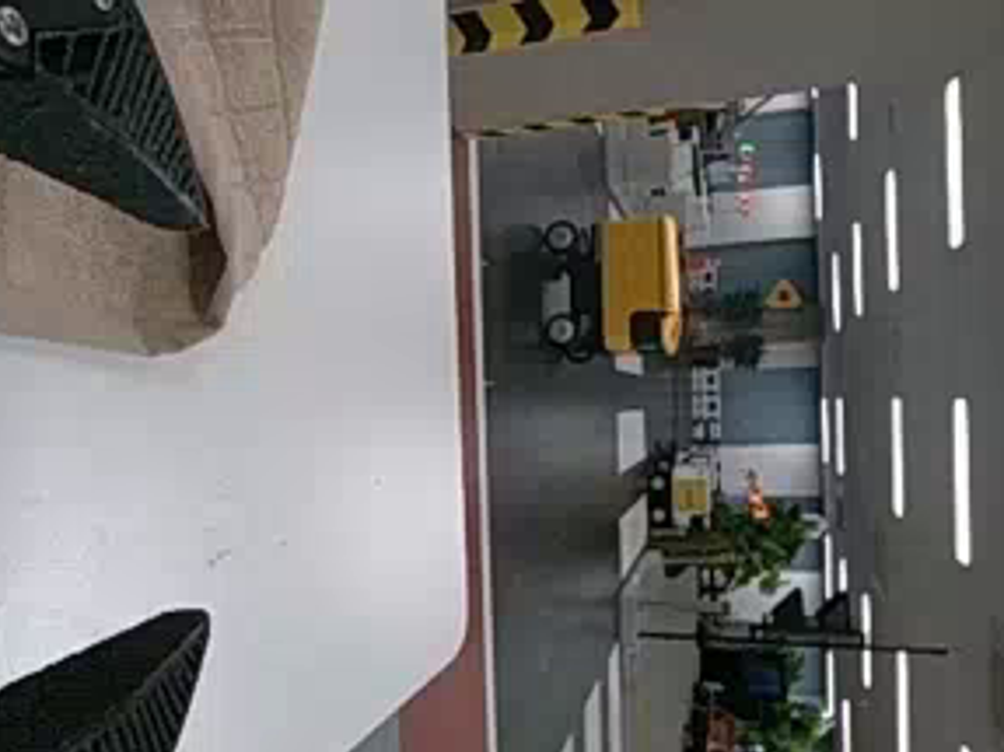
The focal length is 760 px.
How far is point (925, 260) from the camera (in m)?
6.859
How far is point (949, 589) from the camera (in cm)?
628.0
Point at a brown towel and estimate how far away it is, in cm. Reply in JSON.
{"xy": [8, 257], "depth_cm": 24.6}
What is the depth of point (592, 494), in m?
5.627
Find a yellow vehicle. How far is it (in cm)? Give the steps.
Location: (624, 316)
Edges: (612, 222), (612, 351)
Size in pixels = 351 - 222 = 129 px
True size ~ 71.7 cm
Distance = focal length * true size / size in pixels = 760 * 71.7 / 129 = 422.4 cm
